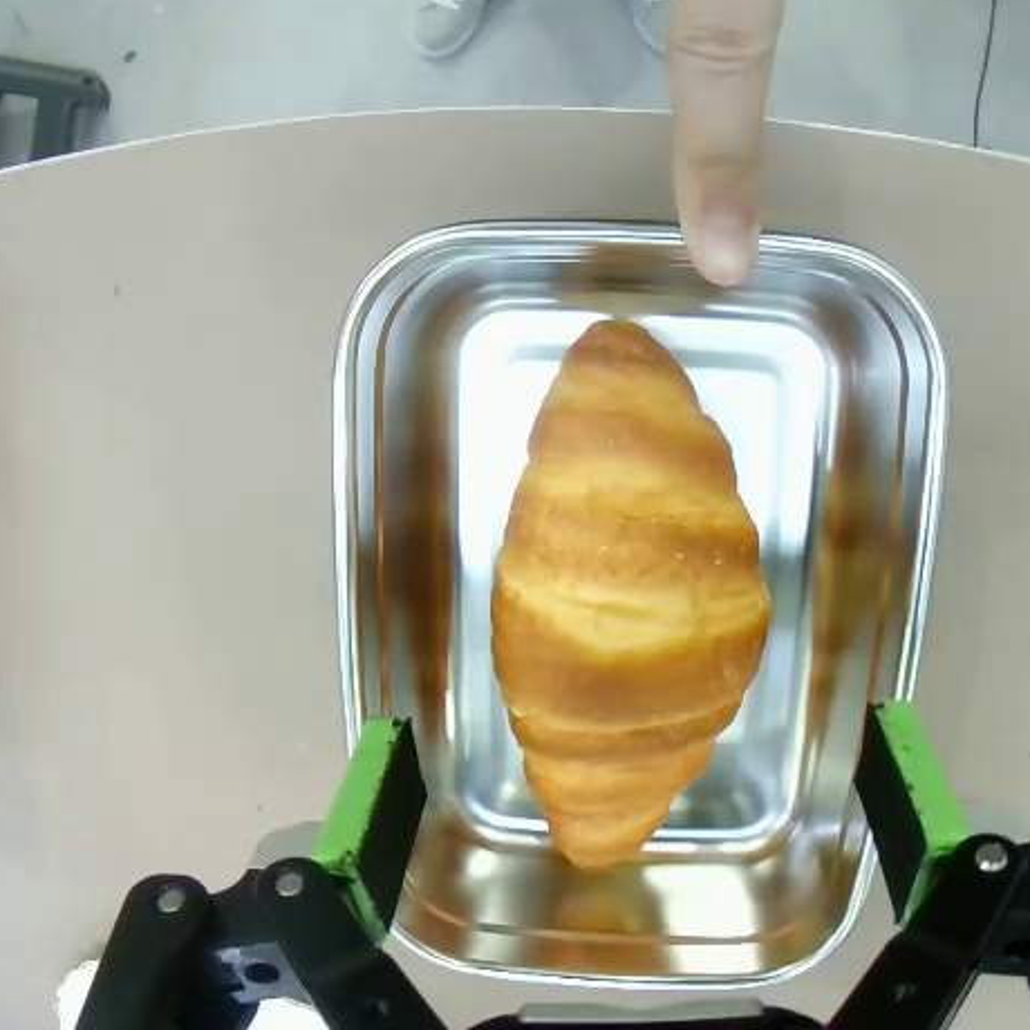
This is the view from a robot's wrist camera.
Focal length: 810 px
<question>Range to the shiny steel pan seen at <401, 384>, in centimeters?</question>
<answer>18.4 centimeters from the camera.</answer>
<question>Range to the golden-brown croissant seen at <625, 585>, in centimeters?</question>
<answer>17.9 centimeters from the camera.</answer>
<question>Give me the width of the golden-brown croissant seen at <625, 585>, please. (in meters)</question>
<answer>Looks like 0.066 meters.</answer>
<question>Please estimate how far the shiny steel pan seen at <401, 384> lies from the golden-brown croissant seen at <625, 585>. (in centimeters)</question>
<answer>7.0 centimeters or so.</answer>
